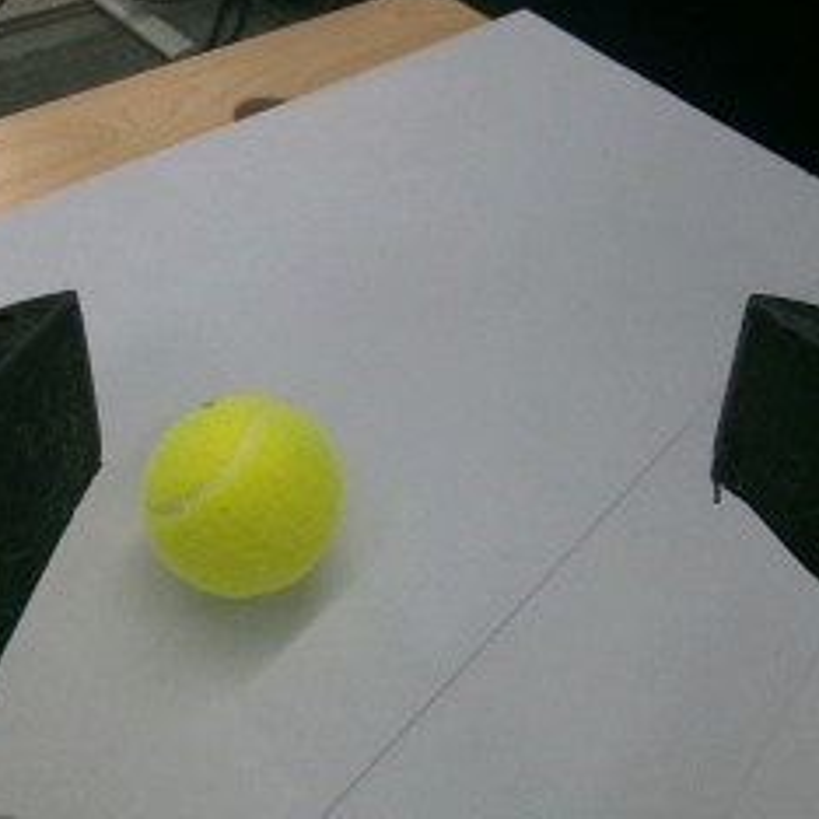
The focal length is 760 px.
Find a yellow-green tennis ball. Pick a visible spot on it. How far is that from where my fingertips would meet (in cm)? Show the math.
Where the fingertips would meet: pixel (393, 366), depth ≈ 10.8 cm
Yellow-green tennis ball: pixel (243, 470), depth ≈ 22.9 cm
Forward = object depth − fingertip depth = 22.9 − 10.8 = 12.1 cm
Right of the fingertips ≈ -4.0 cm
Down from the fingertips ≈ 2.6 cm
Total distance = √(forward² + right² + down²) = √(12.1² + (-4.0)² + 2.6²) = 13.0 cm
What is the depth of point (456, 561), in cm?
28.9
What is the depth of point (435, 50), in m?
0.544
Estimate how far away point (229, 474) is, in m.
0.228
